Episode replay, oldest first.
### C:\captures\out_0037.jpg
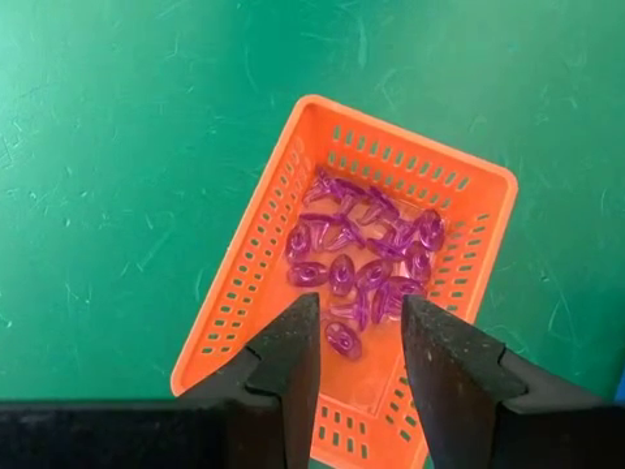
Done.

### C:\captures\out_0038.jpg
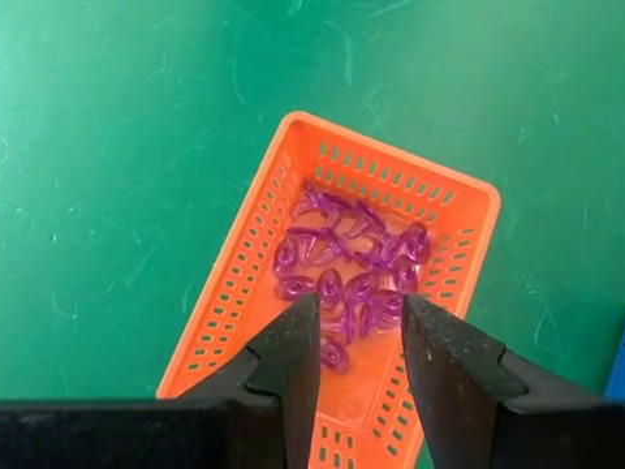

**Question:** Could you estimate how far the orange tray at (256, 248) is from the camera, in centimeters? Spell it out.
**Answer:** Twenty-two centimetres.

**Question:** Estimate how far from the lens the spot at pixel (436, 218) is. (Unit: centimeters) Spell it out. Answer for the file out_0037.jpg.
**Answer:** Twenty-five centimetres.

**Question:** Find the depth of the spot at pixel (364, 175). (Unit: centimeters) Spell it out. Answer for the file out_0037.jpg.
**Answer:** Twenty-four centimetres.

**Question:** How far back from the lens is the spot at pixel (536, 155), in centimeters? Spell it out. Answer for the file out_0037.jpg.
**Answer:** Twenty-six centimetres.

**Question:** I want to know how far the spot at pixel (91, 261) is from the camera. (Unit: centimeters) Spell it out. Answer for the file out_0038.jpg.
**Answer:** Twenty-five centimetres.

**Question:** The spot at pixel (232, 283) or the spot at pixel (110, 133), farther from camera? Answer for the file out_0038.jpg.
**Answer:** The spot at pixel (110, 133).

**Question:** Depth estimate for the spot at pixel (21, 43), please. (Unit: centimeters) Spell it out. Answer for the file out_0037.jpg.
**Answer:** Twenty-eight centimetres.

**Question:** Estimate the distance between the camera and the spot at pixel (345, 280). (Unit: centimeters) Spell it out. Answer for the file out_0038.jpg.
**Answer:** Twenty-five centimetres.

